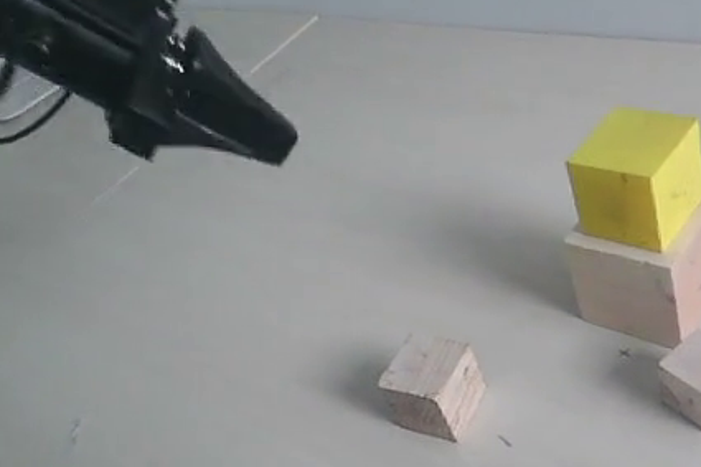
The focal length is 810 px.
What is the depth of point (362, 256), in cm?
73.7
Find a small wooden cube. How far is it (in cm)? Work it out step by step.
Pixel: (434, 385)
Endpoints: (412, 429), (453, 340)
Apparent span = √((453 − 412)² + (429 − 340)²) = 98 px
True span ≈ 7.0 cm
Distance from the camera = focal length × true span / apparent span = 810 × 7.0 / 98 = 57.9 cm
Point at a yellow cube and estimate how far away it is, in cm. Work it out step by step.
Pixel: (635, 174)
Endpoints: (628, 242), (646, 111)
Apparent span = √((646 − 628)² + (242 − 111)²) = 132 px
True span ≈ 8.3 cm
Distance from the camera = focal length × true span / apparent span = 810 × 8.3 / 132 = 50.9 cm
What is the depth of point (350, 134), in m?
0.896
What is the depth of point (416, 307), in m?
0.668
